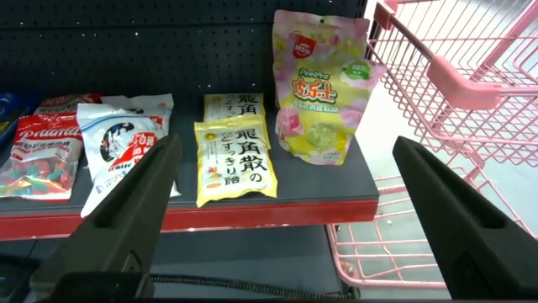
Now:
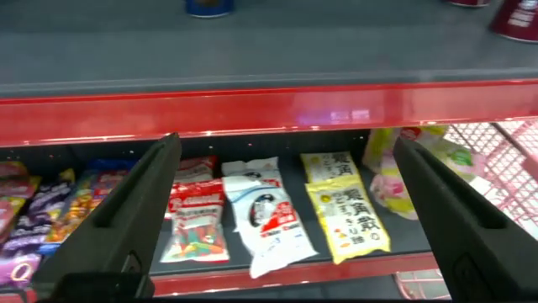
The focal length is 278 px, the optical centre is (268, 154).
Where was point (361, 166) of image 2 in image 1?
[271, 107]
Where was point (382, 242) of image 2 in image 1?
[264, 185]
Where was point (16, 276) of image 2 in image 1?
out of view
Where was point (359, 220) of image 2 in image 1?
[242, 160]
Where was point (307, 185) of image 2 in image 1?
[196, 124]
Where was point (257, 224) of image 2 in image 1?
[110, 158]
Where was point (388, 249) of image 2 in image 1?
[273, 194]
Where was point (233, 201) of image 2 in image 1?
[82, 130]
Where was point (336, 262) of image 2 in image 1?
[198, 204]
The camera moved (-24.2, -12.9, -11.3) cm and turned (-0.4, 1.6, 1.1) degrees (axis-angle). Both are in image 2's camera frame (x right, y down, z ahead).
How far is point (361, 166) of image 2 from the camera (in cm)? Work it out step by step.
In image 1: (271, 107)
Lens distortion: small
Without the rotation = (271, 107) rotated by (0.4, -1.6, -1.1) degrees = (262, 105)
Disparity in x = 262 - 361 = -99 px
Pixels from centre = 262 - 268 = -6 px
Depth = (focal length * move right - pixels from centre * move ahead) / disparity = (278 * (-24.2) - (-6) * (-11.3)) / (-99) = (-6727.6 - 67.8) / (-99) = -6795.4 / (-99) = 68.6 cm
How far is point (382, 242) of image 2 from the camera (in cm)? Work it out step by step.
In image 1: (264, 185)
Lens distortion: small
Without the rotation = (264, 185) rotated by (0.4, -1.6, -1.1) degrees = (257, 183)
Disparity in x = 257 - 382 = -125 px
Pixels from centre = 257 - 268 = -11 px
Depth = (focal length * move right - pixels from centre * move ahead) / disparity = (278 * (-24.2) - (-11) * (-11.3)) / (-125) = (-6727.6 - 124.3) / (-125) = -6851.9 / (-125) = 54.8 cm
